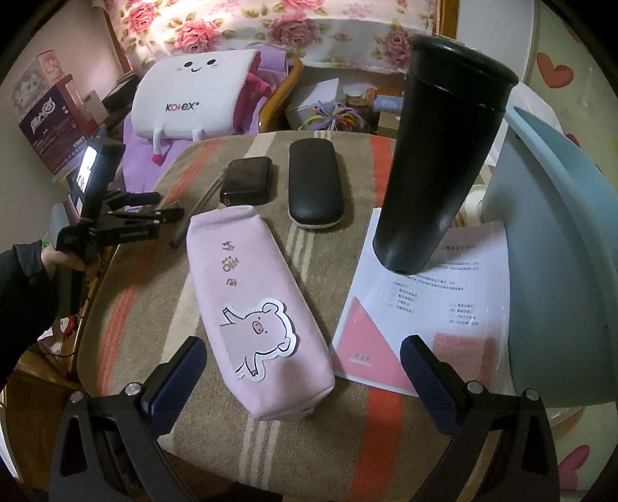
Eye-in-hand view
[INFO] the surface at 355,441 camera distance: 15.4 centimetres
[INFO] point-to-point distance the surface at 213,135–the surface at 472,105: 60.5 centimetres
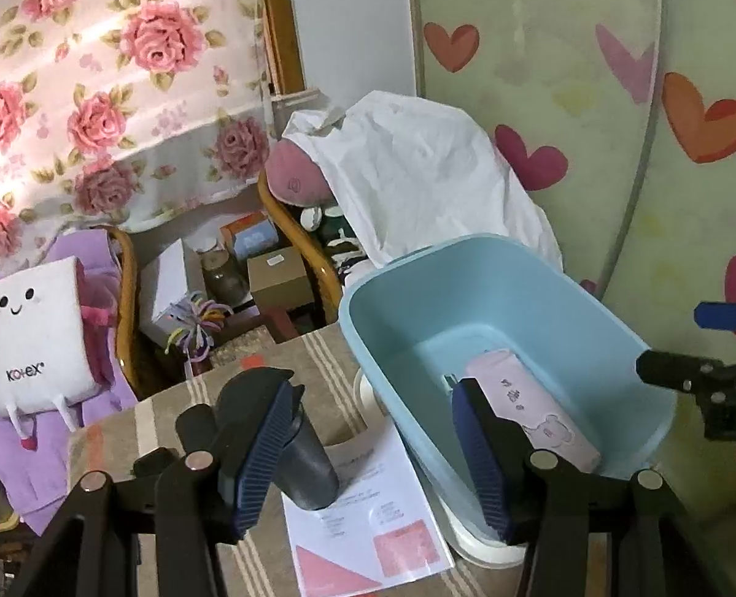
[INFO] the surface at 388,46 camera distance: 97.4 centimetres
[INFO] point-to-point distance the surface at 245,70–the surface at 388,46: 45.5 centimetres
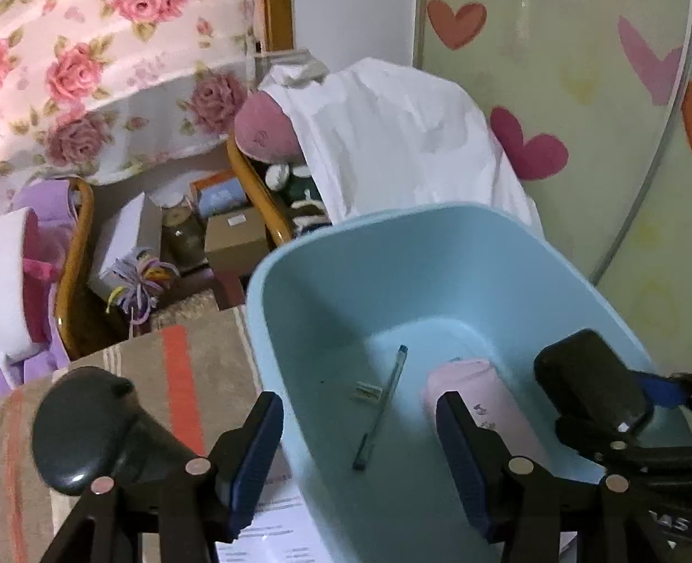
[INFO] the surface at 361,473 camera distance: 27.0 centimetres
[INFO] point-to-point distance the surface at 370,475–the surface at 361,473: 0.8 centimetres
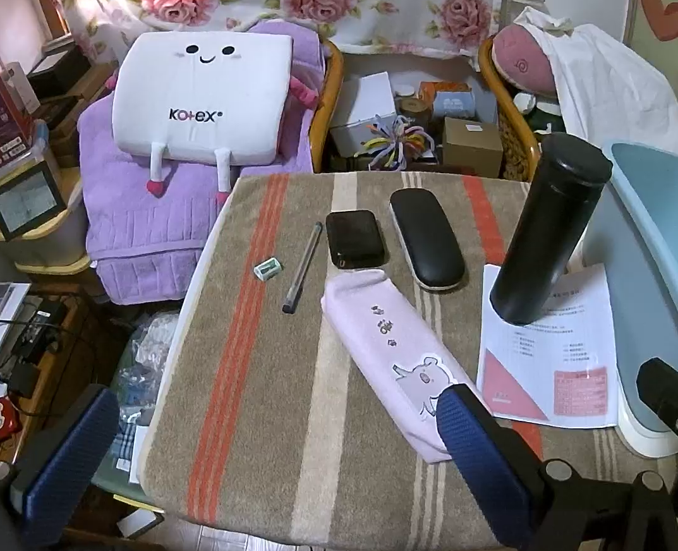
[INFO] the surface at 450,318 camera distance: 41.3 centimetres
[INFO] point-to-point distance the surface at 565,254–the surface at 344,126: 60.9 centimetres
